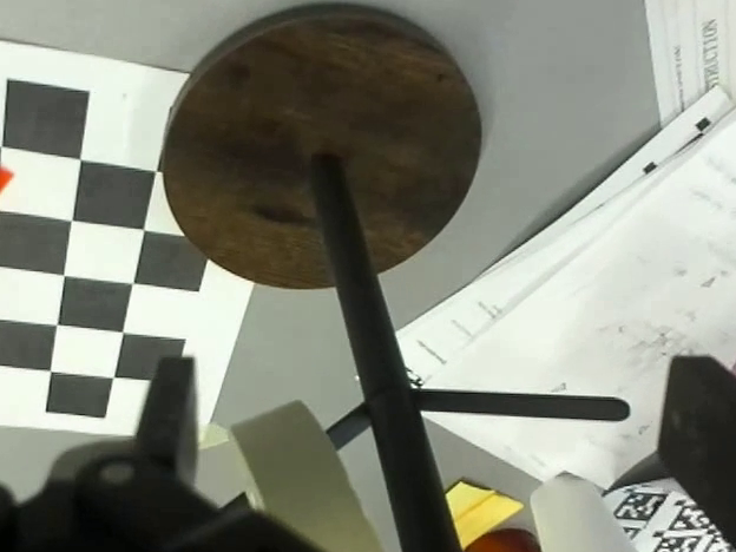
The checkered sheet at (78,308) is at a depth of 50.0 cm.
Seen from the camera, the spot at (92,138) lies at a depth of 43.1 cm.
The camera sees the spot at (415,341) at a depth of 56.8 cm.
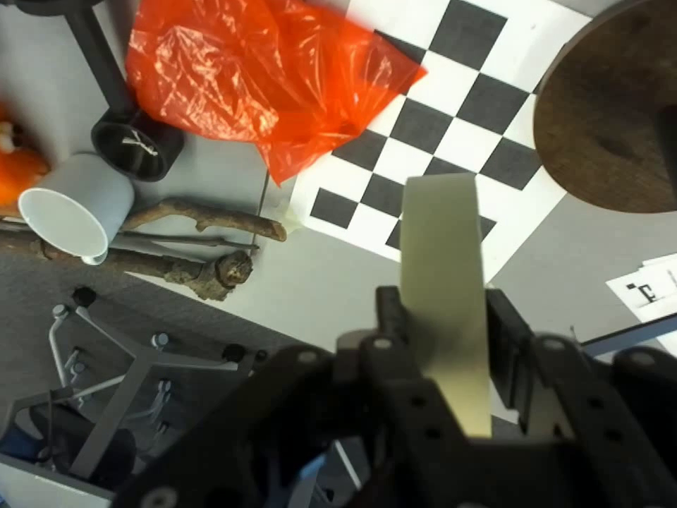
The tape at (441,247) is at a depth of 16.6 cm.
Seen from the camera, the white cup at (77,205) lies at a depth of 48.8 cm.
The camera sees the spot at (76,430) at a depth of 210.6 cm.
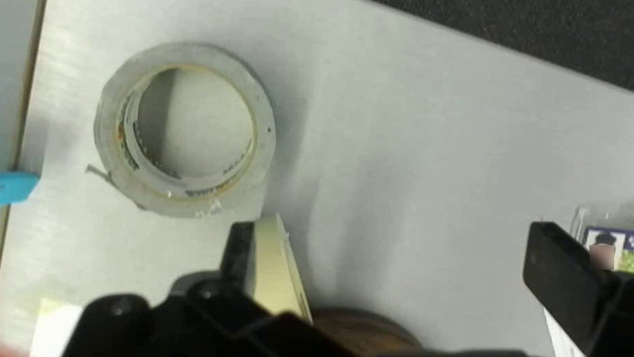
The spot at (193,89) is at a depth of 31.3 cm.
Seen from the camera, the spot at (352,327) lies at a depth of 35.6 cm.
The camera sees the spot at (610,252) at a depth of 36.9 cm.
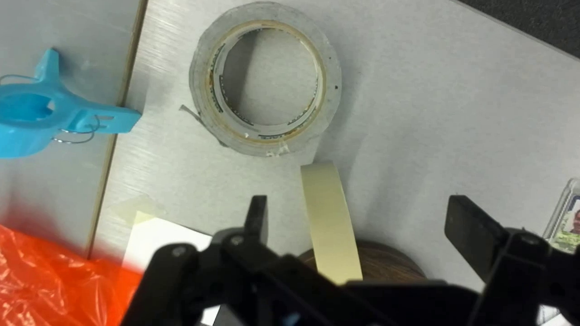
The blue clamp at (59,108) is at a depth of 20.1 cm.
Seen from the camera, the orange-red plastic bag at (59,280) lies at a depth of 29.9 cm.
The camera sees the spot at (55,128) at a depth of 19.2 cm.
